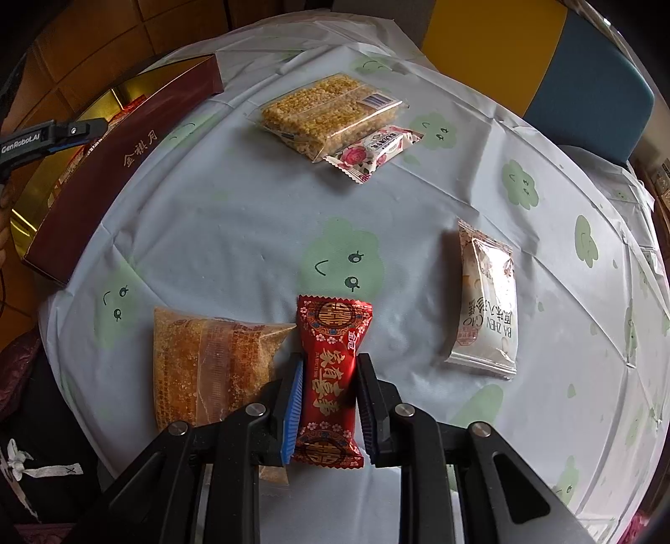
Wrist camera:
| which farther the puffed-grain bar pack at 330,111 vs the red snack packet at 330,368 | puffed-grain bar pack |
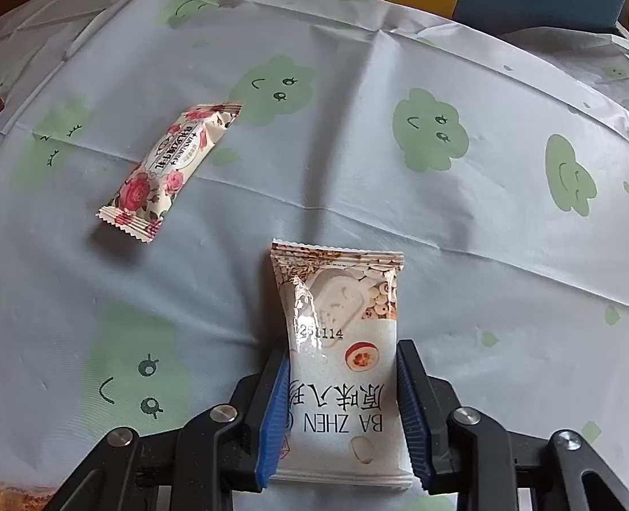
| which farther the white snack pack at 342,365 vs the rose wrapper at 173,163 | rose wrapper |
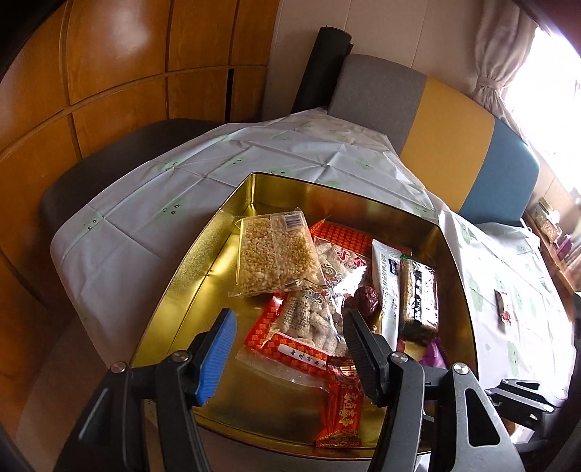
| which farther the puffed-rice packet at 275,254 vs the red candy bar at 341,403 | puffed-rice packet |
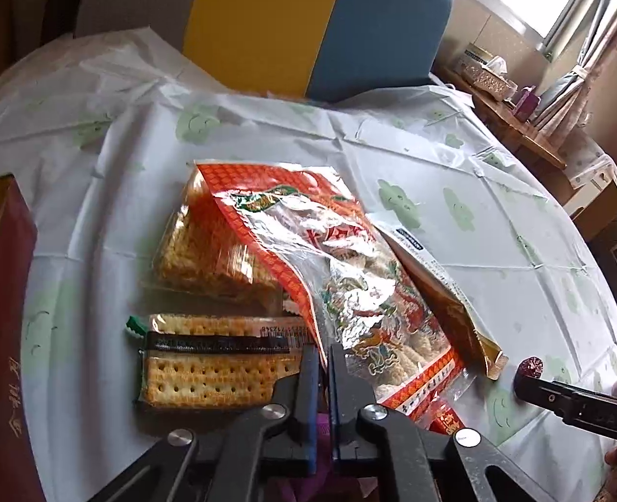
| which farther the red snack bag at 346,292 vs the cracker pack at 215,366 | red snack bag |
